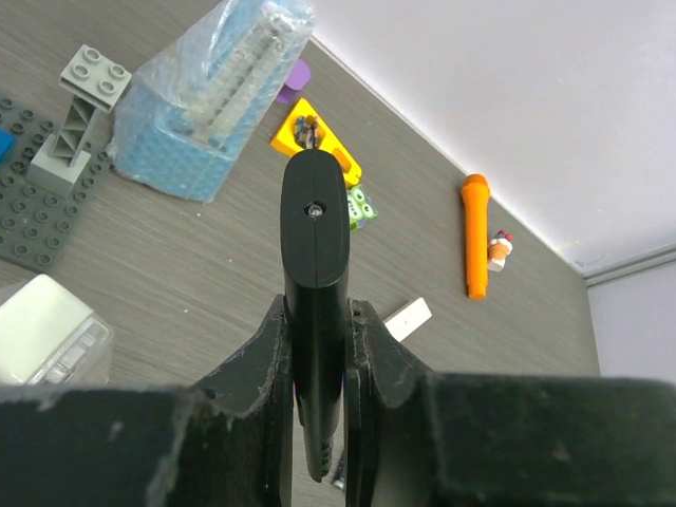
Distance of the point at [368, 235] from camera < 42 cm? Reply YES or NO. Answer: NO
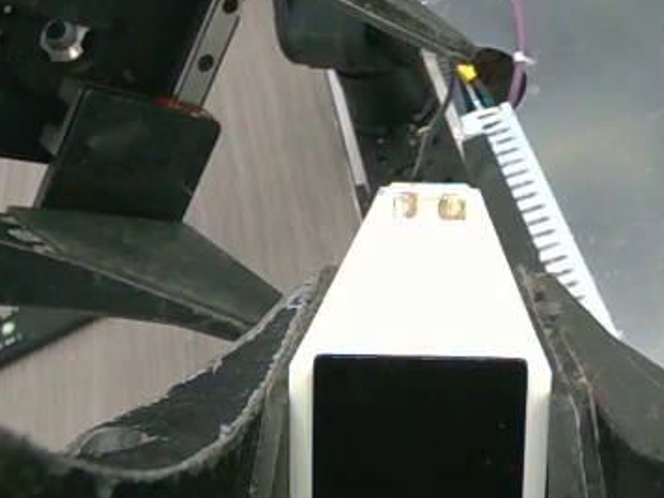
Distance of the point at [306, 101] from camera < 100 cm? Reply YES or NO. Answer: YES
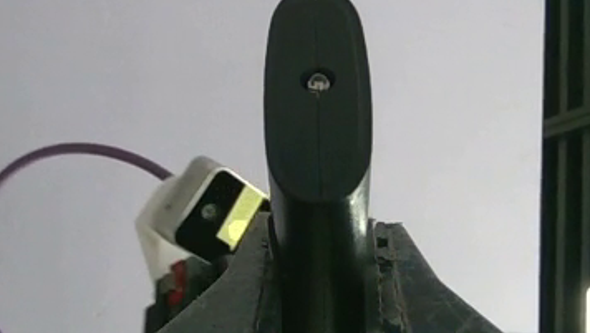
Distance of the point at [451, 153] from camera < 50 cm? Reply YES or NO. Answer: NO
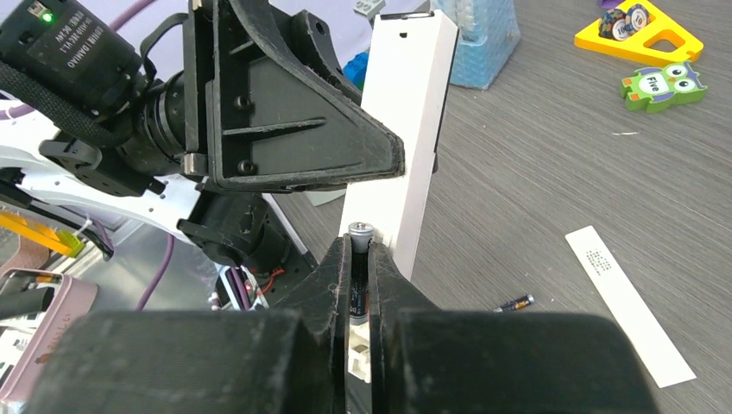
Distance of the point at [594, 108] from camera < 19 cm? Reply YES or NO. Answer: NO
